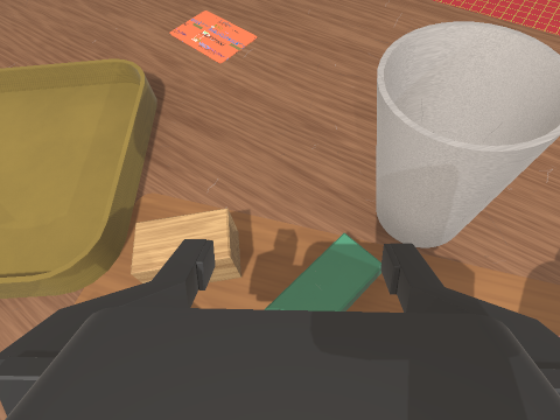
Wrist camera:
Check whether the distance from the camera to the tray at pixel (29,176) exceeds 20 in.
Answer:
nope
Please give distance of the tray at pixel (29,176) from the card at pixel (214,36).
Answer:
8.8 in
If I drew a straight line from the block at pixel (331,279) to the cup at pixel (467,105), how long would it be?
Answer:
5.2 in
